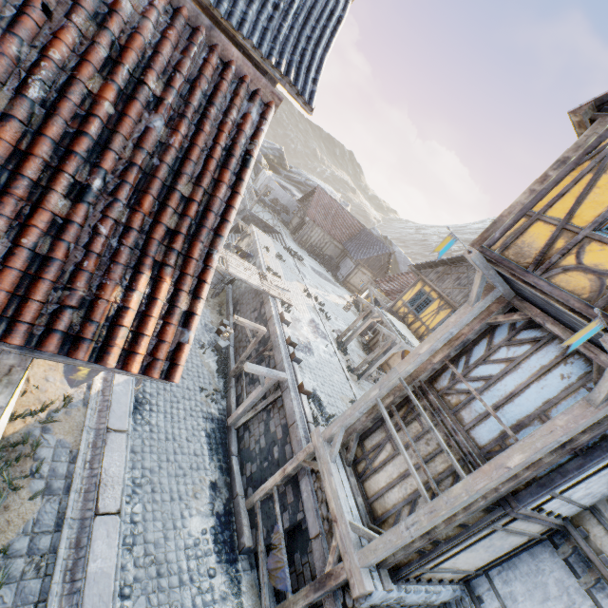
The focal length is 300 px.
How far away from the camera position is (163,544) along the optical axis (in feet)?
24.4

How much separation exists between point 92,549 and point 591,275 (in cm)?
824

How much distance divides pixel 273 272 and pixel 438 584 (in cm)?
1625

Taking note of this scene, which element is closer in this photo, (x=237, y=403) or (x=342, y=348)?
(x=237, y=403)

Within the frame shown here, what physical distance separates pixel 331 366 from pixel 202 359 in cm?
610

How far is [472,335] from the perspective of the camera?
7.16 metres

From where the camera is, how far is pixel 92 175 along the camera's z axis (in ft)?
9.21

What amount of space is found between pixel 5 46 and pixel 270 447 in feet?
34.2

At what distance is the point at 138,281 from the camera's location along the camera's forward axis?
3.03 metres

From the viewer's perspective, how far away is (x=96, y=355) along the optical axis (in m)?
2.80

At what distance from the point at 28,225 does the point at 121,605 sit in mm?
7692

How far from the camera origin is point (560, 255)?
193 inches

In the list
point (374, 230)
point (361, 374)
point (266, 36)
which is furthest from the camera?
point (374, 230)

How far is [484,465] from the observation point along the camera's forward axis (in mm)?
5164

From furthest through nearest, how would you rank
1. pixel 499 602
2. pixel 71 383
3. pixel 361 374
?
1. pixel 361 374
2. pixel 499 602
3. pixel 71 383

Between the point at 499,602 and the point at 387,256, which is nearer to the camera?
the point at 499,602

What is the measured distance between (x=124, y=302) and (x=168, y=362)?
0.76 m

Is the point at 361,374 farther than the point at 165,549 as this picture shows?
Yes

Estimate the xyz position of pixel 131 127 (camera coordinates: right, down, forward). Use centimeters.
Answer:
(-170, -174, 301)

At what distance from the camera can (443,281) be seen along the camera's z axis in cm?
1848

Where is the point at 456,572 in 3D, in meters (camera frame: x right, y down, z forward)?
(3.44, 6.06, 6.86)

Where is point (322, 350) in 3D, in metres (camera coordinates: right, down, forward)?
(0.95, 2.37, 15.66)

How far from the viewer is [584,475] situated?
5.23 meters
